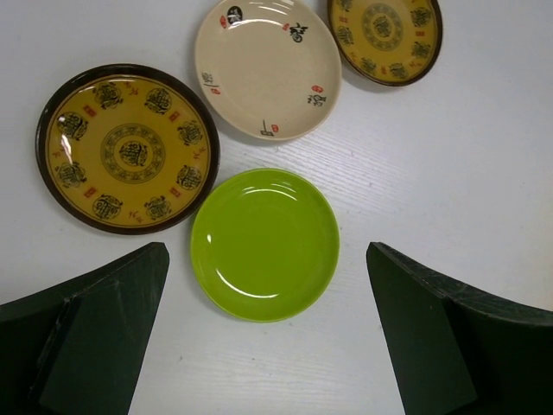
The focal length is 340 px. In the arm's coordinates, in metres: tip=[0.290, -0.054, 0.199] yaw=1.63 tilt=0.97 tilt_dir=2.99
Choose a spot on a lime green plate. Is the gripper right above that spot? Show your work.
Lime green plate: at (265, 242)
Spot straight below the gripper: (217, 239)
Offset right in the picture ≈ 0.048 m
Offset up in the picture ≈ -0.004 m
Picture right, in the arm's axes = (cos(yaw), sin(yaw)) = (cos(1.63), sin(1.63)) = (-0.059, 0.998)
Picture up, in the arm's axes = (-sin(yaw), cos(yaw)) = (-0.998, -0.059)
Move = offset right × picture right + offset up × picture up = 0.048 × (-0.059, 0.998) + (-0.004) × (-0.998, -0.059) = (0.001, 0.048) m
Target = tip + move = (0.290, -0.054) + (0.001, 0.048) = (0.291, -0.006) m
Distance to move = √(0.001² + 0.048²) = 0.048 m
Lined up (within 0.02 m)? 0.048 ≥ 0.02, so no
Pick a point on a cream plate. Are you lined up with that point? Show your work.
Cream plate: at (270, 65)
Spot straight below the gripper: (217, 239)
Offset right in the picture ≈ 0.050 m
Offset up in the picture ≈ 0.175 m
Picture right, in the arm's axes = (cos(yaw), sin(yaw)) = (cos(1.63), sin(1.63)) = (-0.059, 0.998)
Picture up, in the arm's axes = (-sin(yaw), cos(yaw)) = (-0.998, -0.059)
Move = offset right × picture right + offset up × picture up = 0.050 × (-0.059, 0.998) + 0.175 × (-0.998, -0.059) = (-0.178, 0.040) m
Target = tip + move = (0.290, -0.054) + (-0.178, 0.040) = (0.112, -0.014) m
Distance to move = √((-0.178)² + 0.040²) = 0.182 m
Lined up (within 0.02 m)? 0.182 ≥ 0.02, so no
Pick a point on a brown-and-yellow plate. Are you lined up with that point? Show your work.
Brown-and-yellow plate: at (127, 138)
Spot straight below the gripper: (217, 239)
Offset right in the picture ≈ -0.082 m
Offset up in the picture ≈ 0.091 m
Picture right, in the arm's axes = (cos(yaw), sin(yaw)) = (cos(1.63), sin(1.63)) = (-0.059, 0.998)
Picture up, in the arm's axes = (-sin(yaw), cos(yaw)) = (-0.998, -0.059)
Move = offset right × picture right + offset up × picture up = -0.082 × (-0.059, 0.998) + 0.091 × (-0.998, -0.059) = (-0.086, -0.087) m
Target = tip + move = (0.290, -0.054) + (-0.086, -0.087) = (0.204, -0.141) m
Distance to move = √((-0.086)² + (-0.087)²) = 0.122 m
Lined up (within 0.02 m)? 0.122 ≥ 0.02, so no
